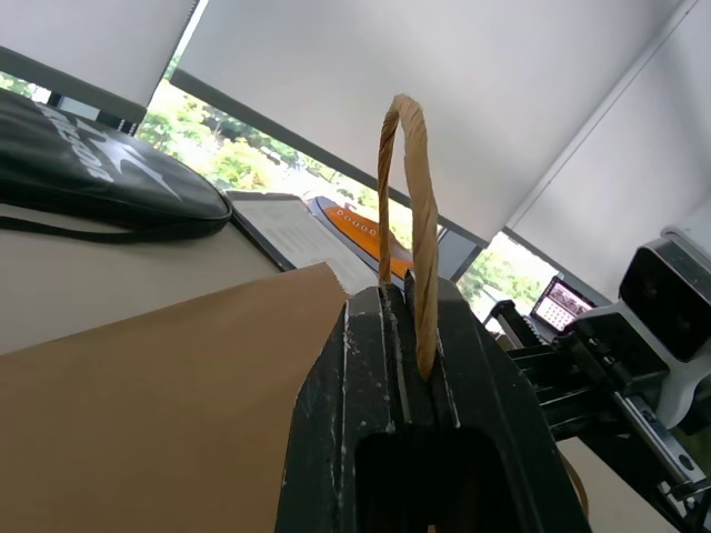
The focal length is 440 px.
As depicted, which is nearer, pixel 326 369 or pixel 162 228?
pixel 326 369

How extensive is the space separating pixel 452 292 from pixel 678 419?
0.162 m

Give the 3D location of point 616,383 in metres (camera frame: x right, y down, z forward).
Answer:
(0.103, 0.046, 0.174)

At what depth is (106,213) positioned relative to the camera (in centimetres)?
37.0

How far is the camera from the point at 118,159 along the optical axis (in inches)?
16.52

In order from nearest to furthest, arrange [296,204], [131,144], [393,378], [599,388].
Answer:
1. [393,378]
2. [599,388]
3. [131,144]
4. [296,204]

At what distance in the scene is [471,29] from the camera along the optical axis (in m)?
0.975

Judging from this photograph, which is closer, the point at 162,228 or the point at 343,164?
the point at 162,228

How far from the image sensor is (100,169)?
37.5cm

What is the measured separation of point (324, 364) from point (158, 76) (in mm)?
658

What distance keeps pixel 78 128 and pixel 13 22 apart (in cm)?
16.0

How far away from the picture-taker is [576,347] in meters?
0.185

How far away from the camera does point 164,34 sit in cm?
57.6

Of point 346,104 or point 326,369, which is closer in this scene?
point 326,369

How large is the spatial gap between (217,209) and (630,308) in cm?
41.1

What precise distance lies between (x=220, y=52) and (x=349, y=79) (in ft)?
0.880

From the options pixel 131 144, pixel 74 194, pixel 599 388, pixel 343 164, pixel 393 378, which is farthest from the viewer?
pixel 343 164

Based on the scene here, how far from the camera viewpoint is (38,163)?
0.323 meters

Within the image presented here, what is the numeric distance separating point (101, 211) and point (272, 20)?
0.479 m

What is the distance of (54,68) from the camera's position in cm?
50.6

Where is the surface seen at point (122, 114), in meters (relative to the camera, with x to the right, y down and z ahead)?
(-0.315, -0.206, 0.583)

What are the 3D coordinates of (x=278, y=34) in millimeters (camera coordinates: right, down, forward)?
(-128, -379, 706)

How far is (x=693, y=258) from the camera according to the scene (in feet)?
0.511
